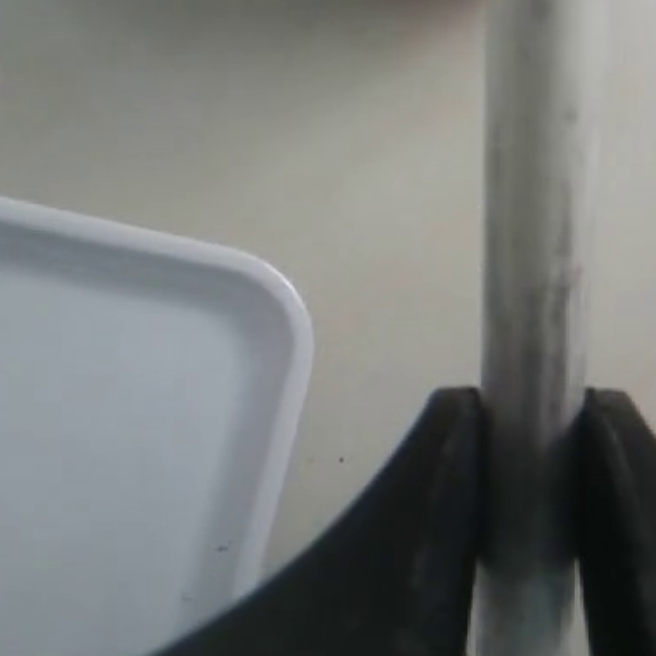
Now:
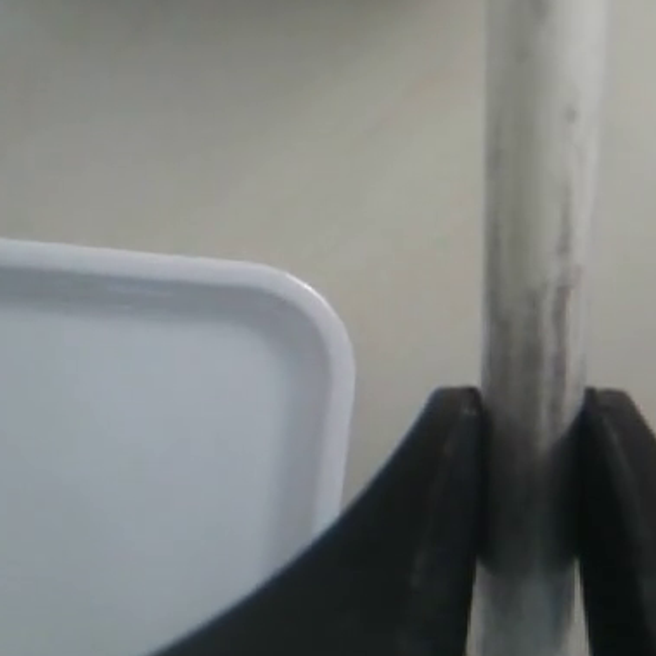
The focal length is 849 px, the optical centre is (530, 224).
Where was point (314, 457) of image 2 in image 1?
[263, 437]
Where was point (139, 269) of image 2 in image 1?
[135, 242]
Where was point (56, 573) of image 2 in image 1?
[4, 522]
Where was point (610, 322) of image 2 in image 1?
hidden
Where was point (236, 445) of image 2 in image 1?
[193, 418]
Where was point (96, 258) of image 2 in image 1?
[98, 228]
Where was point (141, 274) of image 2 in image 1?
[136, 247]
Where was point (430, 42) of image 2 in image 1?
[409, 89]
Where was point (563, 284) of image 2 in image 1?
moved
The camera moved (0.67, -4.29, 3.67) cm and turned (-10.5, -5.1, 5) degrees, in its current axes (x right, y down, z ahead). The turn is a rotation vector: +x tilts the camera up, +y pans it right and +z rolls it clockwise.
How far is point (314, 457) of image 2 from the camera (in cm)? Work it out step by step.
In image 1: (263, 437)
Lens distortion: small
Without the rotation = (263, 437) rotated by (10.5, 5.1, -5) degrees = (363, 292)
Disparity in y = 292 - 457 = -165 px
Pixels from centre = 292 - 224 = 68 px
Depth = (focal length × move down - pixels from centre × move ahead) / disparity = (849 × (-4.29) - 68 × 3.67) / (-165) = (-3642.21 - 249.56) / (-165) = -3891.77 / (-165) = 23.6 cm
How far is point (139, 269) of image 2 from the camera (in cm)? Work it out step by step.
In image 1: (135, 242)
Lens distortion: small
Without the rotation = (135, 242) rotated by (10.5, 5.1, -5) degrees = (217, 118)
Disparity in y = 118 - 269 = -151 px
Pixels from centre = 118 - 224 = -106 px
Depth = (focal length × move down - pixels from centre × move ahead) / disparity = (849 × (-4.29) - (-106) × 3.67) / (-151) = (-3642.21 - (-389.02)) / (-151) = -3253.19 / (-151) = 21.5 cm
